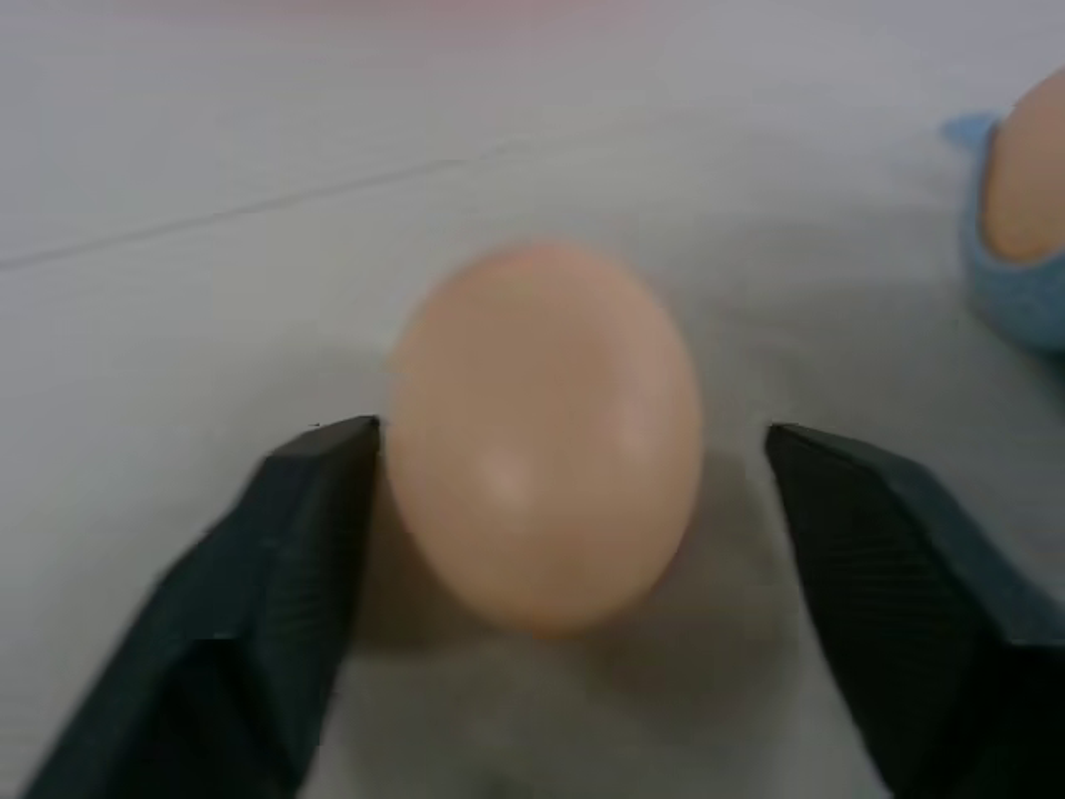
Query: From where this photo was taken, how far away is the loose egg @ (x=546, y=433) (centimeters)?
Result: 7.1 cm.
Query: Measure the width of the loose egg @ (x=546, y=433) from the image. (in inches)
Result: 1.5 in.
